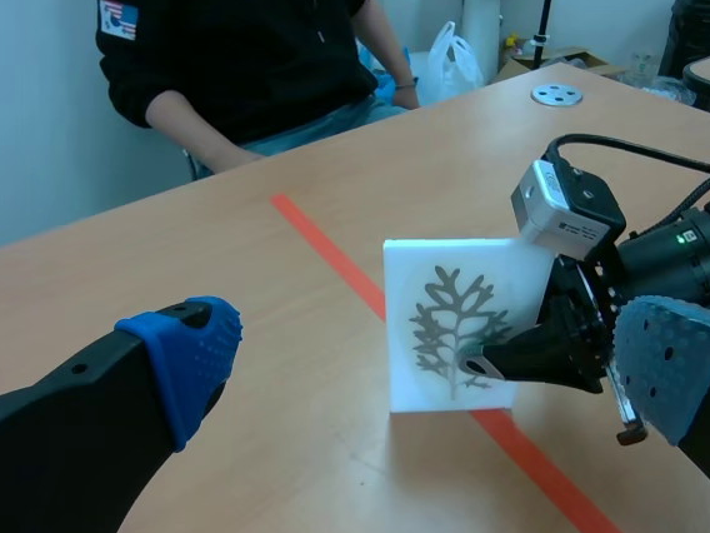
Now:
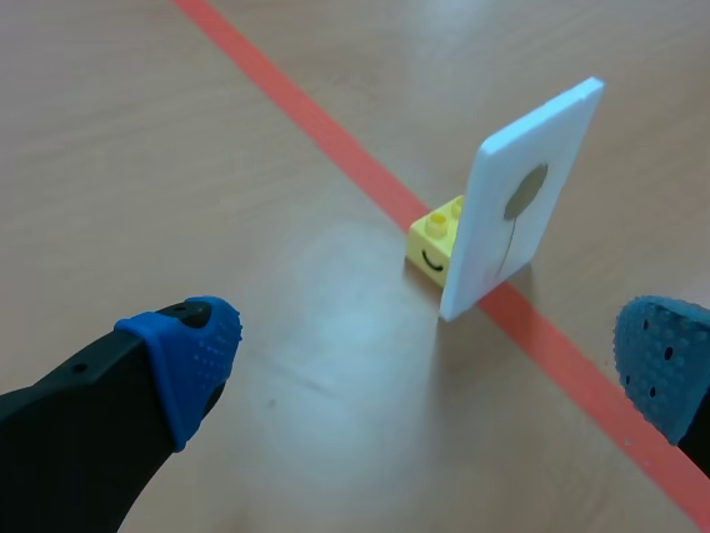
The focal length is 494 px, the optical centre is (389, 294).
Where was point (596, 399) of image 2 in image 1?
[549, 481]
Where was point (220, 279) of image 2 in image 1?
[334, 412]
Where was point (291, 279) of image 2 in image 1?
[373, 411]
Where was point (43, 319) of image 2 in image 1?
[245, 436]
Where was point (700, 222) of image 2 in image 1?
hidden
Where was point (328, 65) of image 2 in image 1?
hidden
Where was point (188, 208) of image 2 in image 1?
[314, 369]
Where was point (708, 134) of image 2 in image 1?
hidden
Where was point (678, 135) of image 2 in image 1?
hidden
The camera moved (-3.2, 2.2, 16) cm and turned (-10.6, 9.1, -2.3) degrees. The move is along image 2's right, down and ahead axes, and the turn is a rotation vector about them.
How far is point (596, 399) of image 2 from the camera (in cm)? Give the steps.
Match in image 1: (549, 481)
Lens distortion: small
With the camera's turn undone = (549, 481) rotated by (10.6, -9.1, 2.3) degrees = (455, 382)
Parallax in x = 455 − 596 = -141 px
Pixels from centre = 455 − 389 = 66 px
Depth = (focal length × move right − pixels from centre × move ahead) ÷ parallax = (494 × (-3.2) − 66 × 16) ÷ (-141) = (-1580.8 − 1056) ÷ (-141) = -2636.8 ÷ (-141) = 18.7 cm
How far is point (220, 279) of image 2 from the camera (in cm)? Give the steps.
Match in image 1: (334, 412)
Lens distortion: small
With the camera's turn undone = (334, 412) rotated by (10.6, -9.1, 2.3) degrees = (252, 317)
Parallax in y = 317 − 279 = 38 px
Pixels from centre = 317 − 294 = 23 px
Depth = (focal length × move down − pixels from centre × move ahead) ÷ parallax = (494 × 2.2 − 23 × 16) ÷ 38 = (1086.8 − 368) ÷ 38 = 718.8 ÷ 38 = 18.9 cm
